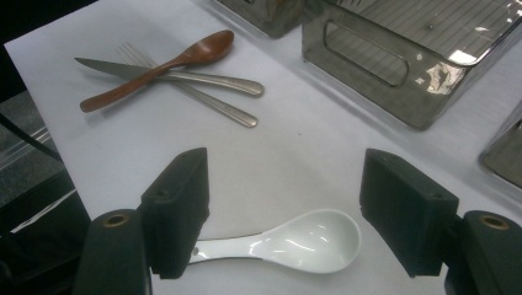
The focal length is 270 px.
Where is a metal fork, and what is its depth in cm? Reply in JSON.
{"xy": [134, 57], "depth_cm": 33.0}
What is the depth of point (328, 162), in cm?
23.0
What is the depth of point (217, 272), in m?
0.20
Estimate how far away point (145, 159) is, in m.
0.25
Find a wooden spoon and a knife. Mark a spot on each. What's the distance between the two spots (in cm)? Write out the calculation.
Wooden spoon: at (211, 48), depth ≈ 30.3 cm
Knife: at (126, 70), depth ≈ 30.5 cm
Offset across the image ≈ 10.1 cm
Depth offset = 30.5 - 30.3 = 0.2 cm
Straight-line distance = √(offset across the image² + depth offset²) = √(10.1² + 0.2²) = 10.1 cm
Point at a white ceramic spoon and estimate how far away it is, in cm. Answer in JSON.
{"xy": [312, 245], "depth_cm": 18.9}
